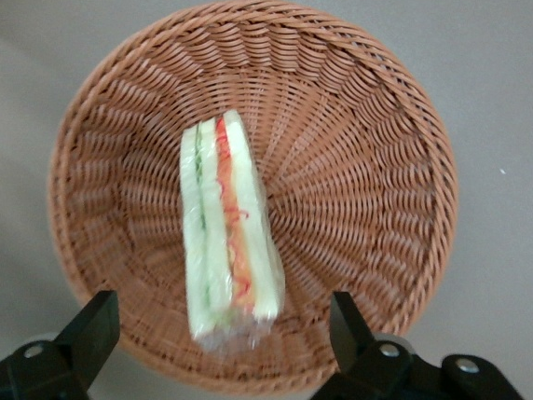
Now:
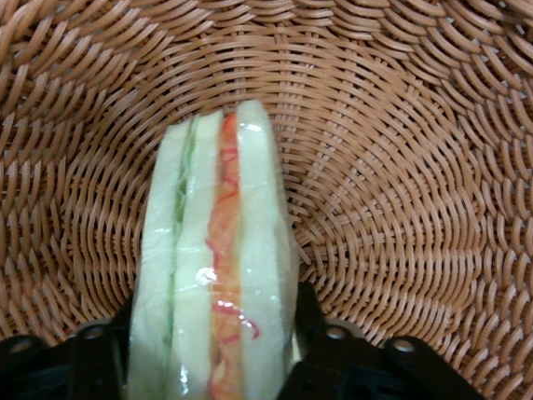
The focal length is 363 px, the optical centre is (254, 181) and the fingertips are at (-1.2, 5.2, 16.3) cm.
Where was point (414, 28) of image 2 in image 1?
[314, 64]
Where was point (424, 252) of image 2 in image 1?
[343, 196]
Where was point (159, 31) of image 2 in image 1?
[173, 77]
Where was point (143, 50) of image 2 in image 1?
[163, 89]
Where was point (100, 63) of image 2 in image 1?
[140, 99]
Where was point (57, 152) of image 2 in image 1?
[116, 153]
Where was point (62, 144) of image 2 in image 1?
[119, 148]
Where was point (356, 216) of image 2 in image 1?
[297, 176]
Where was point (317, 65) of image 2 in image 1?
[265, 89]
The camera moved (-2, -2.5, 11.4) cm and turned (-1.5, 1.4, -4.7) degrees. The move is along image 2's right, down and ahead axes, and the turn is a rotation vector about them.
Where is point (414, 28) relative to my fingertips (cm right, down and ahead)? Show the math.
In image 1: (314, 64)
Lens distortion: small
Without the rotation = (314, 64) rotated by (1.5, -1.4, 4.7) degrees = (315, 59)
Parallax in x = 315 − 414 = -99 px
Pixels from centre = 315 − 254 = 61 px
Depth = (focal length × move right − pixels from centre × move ahead) ÷ parallax = (363 × (-2) − 61 × 11.4) ÷ (-99) = (-726 − 695.4) ÷ (-99) = -1421.4 ÷ (-99) = 14.4 cm
Right of the camera = (x − centre x) × depth ÷ focal length = (414 − 254) × 14.4 ÷ 363 = 6.3 cm
Down from the camera = (y − centre y) × depth ÷ focal length = (28 − 181) × 14.4 ÷ 363 = -6.1 cm
Offset = (right, down, depth) − fingertips = (6.3, -6.1, 14.4) − (-1.2, 5.2, 16.3) = (7.5, -11.3, -1.9) cm
Is that point where the fingertips would close? no
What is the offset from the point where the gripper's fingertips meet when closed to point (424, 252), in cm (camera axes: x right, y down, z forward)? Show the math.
In image 1: (343, 196)
Lens distortion: small
Without the rotation = (343, 196) rotated by (1.5, -1.4, 4.7) degrees = (332, 193)
Parallax in x = 332 − 424 = -92 px
Pixels from centre = 332 − 254 = 78 px
Depth = (focal length × move right − pixels from centre × move ahead) ÷ parallax = (363 × (-2) − 78 × 11.4) ÷ (-92) = (-726 − 889.2) ÷ (-92) = -1615.2 ÷ (-92) = 17.6 cm
Right of the camera = (x − centre x) × depth ÷ focal length = (424 − 254) × 17.6 ÷ 363 = 8.2 cm
Down from the camera = (y − centre y) × depth ÷ focal length = (252 − 181) × 17.6 ÷ 363 = 3.4 cm
Offset = (right, down, depth) − fingertips = (8.2, 3.4, 17.6) − (-1.2, 5.2, 16.3) = (9.4, -1.8, 1.3) cm
Is that point where the fingertips would close? no
